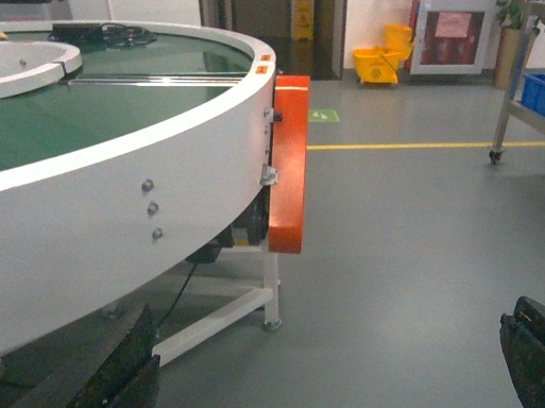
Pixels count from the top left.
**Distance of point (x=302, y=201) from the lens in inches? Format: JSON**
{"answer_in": 41.0}

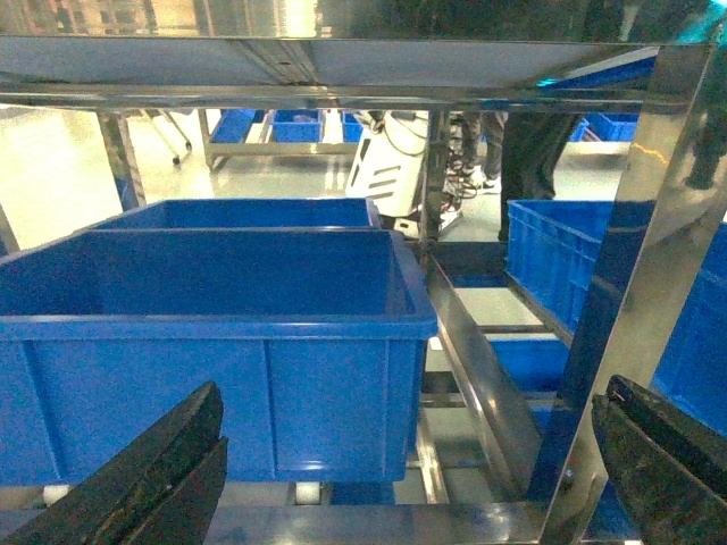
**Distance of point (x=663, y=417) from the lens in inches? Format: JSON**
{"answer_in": 3.3}

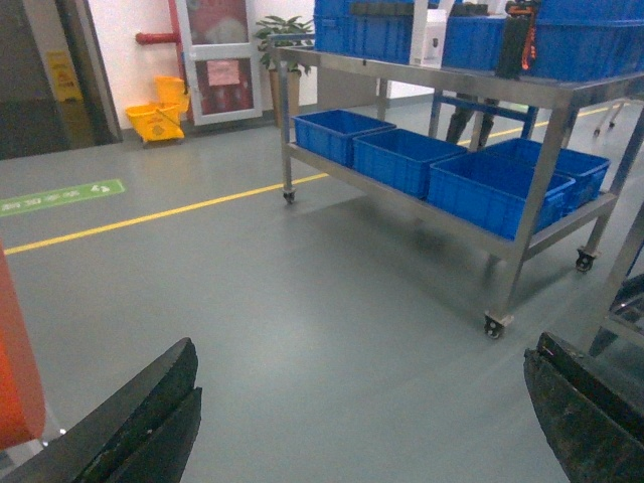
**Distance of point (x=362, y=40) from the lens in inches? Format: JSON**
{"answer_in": 71.8}

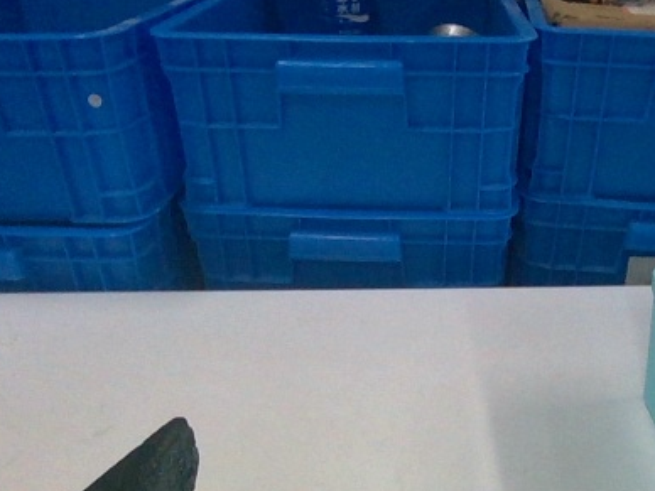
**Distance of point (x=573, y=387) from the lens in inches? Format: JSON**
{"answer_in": 18.4}

